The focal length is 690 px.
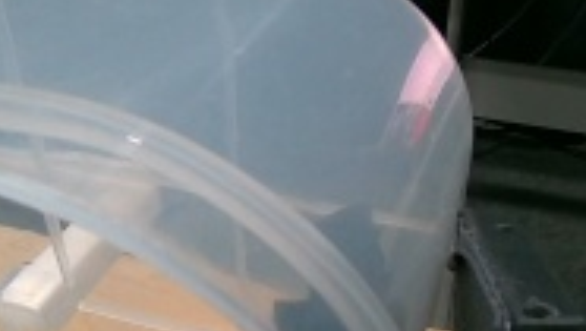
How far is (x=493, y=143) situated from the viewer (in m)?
2.054

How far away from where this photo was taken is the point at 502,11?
1.780 metres

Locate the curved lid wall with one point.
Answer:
(165, 89)

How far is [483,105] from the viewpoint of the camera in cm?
167.7

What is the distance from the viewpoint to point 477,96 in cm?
166.8
